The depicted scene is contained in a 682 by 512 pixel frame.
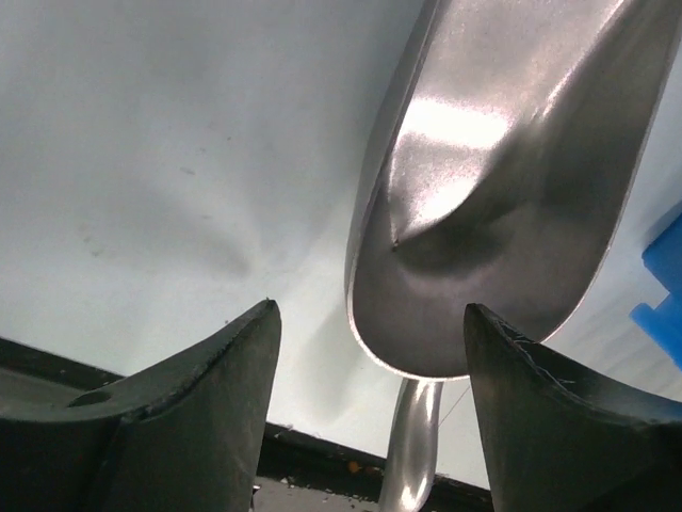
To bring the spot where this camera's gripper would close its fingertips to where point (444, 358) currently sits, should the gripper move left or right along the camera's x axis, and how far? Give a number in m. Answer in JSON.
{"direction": "right", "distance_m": 0.025}

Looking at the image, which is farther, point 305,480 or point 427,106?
point 305,480

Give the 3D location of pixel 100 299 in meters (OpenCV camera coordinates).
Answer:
(-0.077, 0.014, 0.154)

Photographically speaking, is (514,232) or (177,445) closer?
(177,445)

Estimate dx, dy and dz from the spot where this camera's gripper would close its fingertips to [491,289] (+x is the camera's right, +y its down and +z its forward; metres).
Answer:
(0.044, -0.006, 0.008)

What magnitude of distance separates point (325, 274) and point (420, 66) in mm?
77

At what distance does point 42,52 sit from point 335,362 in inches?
5.59

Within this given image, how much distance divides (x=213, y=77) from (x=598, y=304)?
19.4 cm

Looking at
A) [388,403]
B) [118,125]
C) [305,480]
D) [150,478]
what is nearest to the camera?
[150,478]

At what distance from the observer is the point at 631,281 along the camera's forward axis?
20.6 centimetres

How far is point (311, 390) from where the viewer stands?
0.666 feet

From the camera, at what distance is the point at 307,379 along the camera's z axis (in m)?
0.198

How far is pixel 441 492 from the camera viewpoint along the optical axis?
12.00 inches

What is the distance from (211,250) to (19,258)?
5.3 cm

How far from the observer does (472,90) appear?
0.448 feet

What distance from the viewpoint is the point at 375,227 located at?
0.152 m

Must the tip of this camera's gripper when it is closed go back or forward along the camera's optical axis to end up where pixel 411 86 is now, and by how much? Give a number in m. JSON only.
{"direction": "back", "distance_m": 0.023}

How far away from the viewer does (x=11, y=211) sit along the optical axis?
13.2 centimetres

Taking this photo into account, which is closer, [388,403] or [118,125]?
[118,125]

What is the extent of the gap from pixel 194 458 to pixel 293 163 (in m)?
0.087

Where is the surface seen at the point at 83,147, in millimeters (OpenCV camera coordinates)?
(-68, -29, 126)

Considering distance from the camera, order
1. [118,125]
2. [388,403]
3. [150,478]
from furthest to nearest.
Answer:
1. [388,403]
2. [118,125]
3. [150,478]

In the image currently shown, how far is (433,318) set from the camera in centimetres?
15.5

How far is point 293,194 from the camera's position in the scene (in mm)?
146

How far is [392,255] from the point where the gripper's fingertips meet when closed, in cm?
2.2

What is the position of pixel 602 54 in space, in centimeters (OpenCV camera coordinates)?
(7.6, -5.8, 12.6)

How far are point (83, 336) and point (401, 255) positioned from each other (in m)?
0.112
